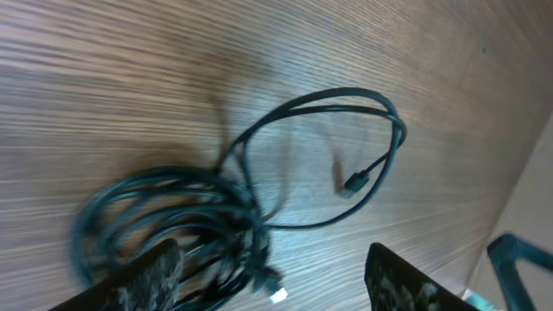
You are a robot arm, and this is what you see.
Is the plug at pixel (358, 180) sitting left or right of the fingertips?

Right

Question for the scene: gripper goes 4 in ahead in its facing direction — is the plug at pixel (358, 180) still beyond it? Yes or no?

Yes

